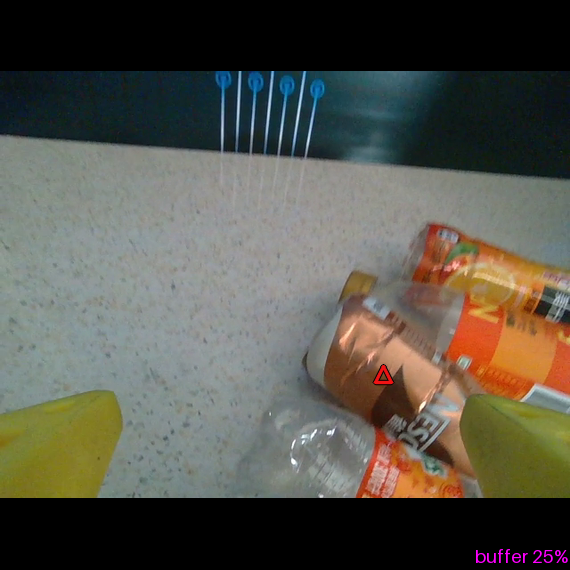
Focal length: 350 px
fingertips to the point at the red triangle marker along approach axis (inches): 2.5
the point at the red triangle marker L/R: right
